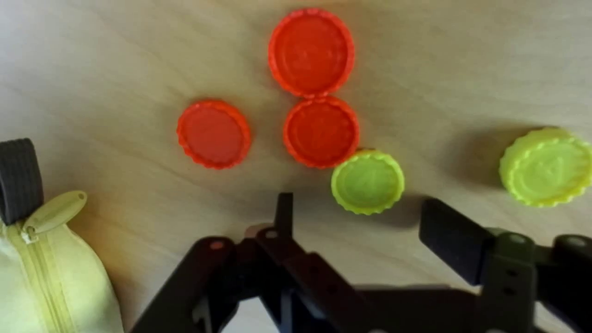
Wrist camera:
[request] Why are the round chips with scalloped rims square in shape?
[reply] They aren't square; the chips are round.
[request] What's the z-distance of the point at [434, 245] from the camera? Tell me briefly.
[reply] Maybe 0.154 metres.
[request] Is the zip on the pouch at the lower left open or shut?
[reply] Shut
[request] Which is the more faraway one, the point at [455, 318] or the point at [116, 300]? Tell me briefly.
[reply] Probably the point at [116, 300].
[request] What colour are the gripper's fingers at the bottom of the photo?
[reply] Black
[request] Is the gap between the camera and the pale yellow zipped pouch near [55, 282] smaller than 0.3 metres?
[reply] Yes.
[request] How much further away from here is the point at [76, 279] than the yellow chip near [368, 181]? Tell me briefly.
[reply] Roughly 0.027 metres farther from the camera.
